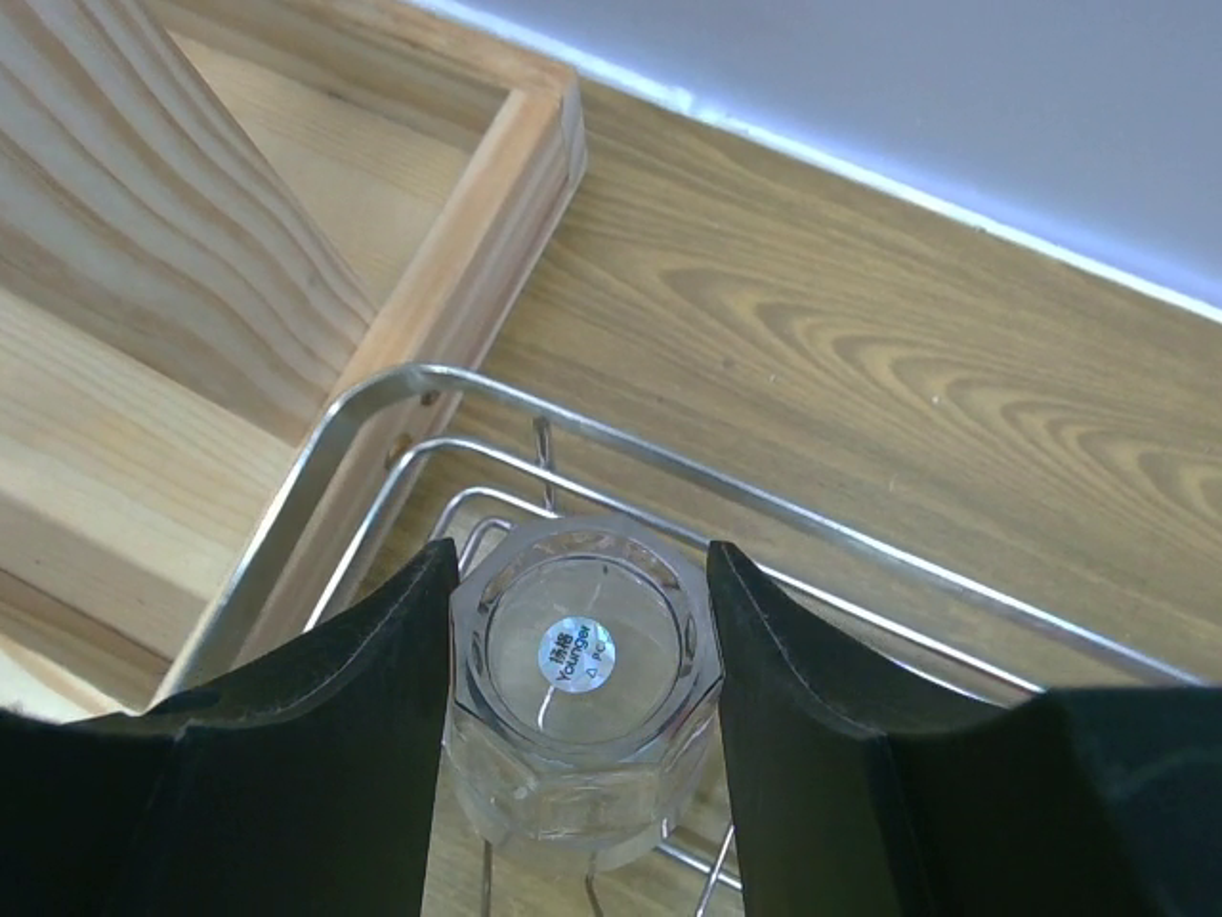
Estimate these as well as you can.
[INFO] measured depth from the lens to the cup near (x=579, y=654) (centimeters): 13.3
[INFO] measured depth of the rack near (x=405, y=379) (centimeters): 14.6
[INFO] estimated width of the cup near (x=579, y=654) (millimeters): 47
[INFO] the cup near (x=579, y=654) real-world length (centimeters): 7.1
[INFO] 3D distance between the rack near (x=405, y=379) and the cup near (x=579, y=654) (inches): 2.5
